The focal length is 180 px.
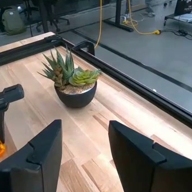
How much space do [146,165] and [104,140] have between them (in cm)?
31.1

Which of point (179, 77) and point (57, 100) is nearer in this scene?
point (57, 100)

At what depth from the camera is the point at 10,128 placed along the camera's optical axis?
1.277 ft

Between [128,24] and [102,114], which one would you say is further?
[128,24]

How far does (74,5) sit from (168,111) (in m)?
3.70

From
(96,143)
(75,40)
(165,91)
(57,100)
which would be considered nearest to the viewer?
(96,143)

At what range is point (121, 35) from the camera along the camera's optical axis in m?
3.08

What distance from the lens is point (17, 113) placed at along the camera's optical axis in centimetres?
42.6

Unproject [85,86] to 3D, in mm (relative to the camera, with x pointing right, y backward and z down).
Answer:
(-26, -407, -21)

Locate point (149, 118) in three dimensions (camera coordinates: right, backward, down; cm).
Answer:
(11.6, -41.8, 5.0)

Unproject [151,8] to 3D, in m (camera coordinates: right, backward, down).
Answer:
(1.175, -4.032, -1.877)

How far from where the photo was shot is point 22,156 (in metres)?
0.06

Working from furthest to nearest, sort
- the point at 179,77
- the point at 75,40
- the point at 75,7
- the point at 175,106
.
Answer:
the point at 75,7 > the point at 75,40 > the point at 179,77 > the point at 175,106

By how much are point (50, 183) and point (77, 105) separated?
353 millimetres

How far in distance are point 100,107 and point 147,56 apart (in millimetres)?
2211

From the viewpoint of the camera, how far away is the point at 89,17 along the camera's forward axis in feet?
12.09

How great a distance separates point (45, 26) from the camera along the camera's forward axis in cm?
276.3

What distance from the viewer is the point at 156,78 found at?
2.08 meters

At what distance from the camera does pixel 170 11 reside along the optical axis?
391.3 centimetres

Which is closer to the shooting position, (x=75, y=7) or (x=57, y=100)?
(x=57, y=100)

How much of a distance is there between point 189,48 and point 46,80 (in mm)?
2620

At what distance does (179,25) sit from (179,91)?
6.250 feet

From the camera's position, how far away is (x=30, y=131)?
38.3cm
